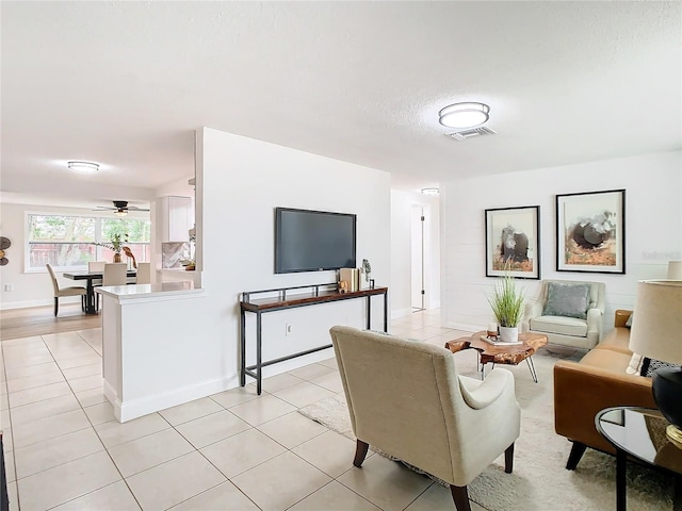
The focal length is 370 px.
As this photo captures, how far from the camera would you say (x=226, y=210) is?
3.43m

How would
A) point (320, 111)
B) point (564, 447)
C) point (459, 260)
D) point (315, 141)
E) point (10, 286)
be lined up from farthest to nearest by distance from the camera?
point (10, 286) → point (459, 260) → point (315, 141) → point (320, 111) → point (564, 447)

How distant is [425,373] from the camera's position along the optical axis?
159cm

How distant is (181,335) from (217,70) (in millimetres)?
2110

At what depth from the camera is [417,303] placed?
7711 mm

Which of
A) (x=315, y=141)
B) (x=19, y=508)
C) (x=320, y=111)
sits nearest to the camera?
(x=19, y=508)

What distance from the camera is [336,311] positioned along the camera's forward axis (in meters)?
4.46

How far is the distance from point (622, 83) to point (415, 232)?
525 cm

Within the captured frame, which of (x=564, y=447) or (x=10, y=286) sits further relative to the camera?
(x=10, y=286)

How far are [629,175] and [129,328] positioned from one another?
5.43 meters

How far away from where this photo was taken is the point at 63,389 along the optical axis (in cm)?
347

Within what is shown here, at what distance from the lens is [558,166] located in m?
4.82

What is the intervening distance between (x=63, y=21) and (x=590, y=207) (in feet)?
17.2

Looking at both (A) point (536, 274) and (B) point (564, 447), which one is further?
(A) point (536, 274)

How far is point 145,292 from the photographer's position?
2.99 m

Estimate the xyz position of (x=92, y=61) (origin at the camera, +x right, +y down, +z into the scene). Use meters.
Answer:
(-1.39, -1.09, 2.08)

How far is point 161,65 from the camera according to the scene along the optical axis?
2131mm

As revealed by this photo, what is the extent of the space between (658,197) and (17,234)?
11339 millimetres

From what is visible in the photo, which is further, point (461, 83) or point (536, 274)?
point (536, 274)

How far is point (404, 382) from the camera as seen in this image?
5.57ft

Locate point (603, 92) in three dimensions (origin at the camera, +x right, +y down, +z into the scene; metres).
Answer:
(1.80, -1.12, 2.55)

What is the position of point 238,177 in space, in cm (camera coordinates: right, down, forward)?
(-97, -74, 351)

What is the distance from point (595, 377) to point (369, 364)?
1.25 metres
